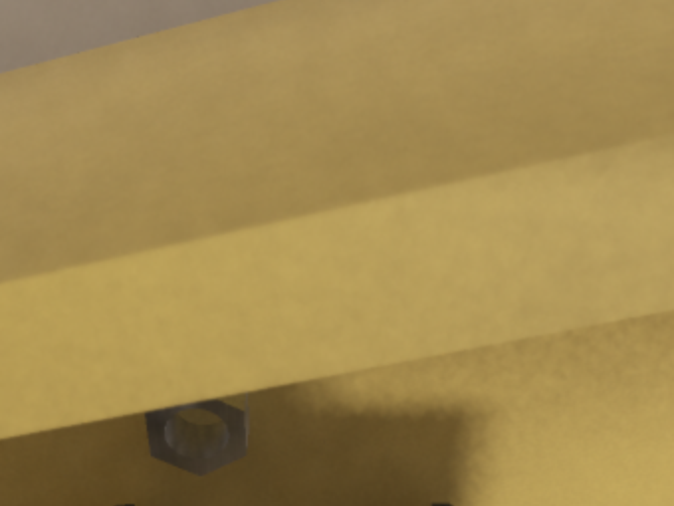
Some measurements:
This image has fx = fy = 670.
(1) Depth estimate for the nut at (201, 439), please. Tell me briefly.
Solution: Maybe 11.3 centimetres.
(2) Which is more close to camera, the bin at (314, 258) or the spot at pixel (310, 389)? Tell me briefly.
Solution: That would be the bin at (314, 258).
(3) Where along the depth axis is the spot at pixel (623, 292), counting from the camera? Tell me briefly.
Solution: Maybe 2.4 centimetres.
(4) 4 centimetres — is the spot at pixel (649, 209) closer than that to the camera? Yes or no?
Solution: yes
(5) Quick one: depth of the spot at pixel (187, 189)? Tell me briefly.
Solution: Depth: 2.7 centimetres.
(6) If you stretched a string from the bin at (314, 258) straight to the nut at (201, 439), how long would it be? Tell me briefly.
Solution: About 9.8 centimetres.
